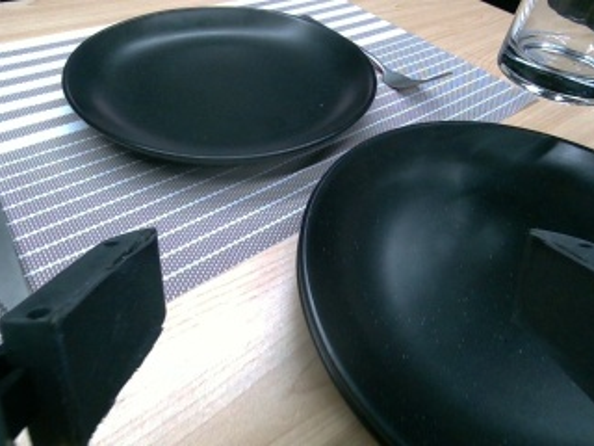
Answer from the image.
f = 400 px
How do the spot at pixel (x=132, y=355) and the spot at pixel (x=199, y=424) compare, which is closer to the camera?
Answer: spot at pixel (x=132, y=355)
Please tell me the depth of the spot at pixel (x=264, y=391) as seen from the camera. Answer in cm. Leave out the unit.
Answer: 16.2
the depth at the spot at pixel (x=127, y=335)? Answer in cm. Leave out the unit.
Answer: 7.8
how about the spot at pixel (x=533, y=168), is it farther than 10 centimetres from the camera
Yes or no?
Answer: Yes.
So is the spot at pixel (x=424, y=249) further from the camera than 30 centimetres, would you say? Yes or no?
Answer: No.
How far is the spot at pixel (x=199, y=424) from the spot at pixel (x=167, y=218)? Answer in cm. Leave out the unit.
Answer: 10.8
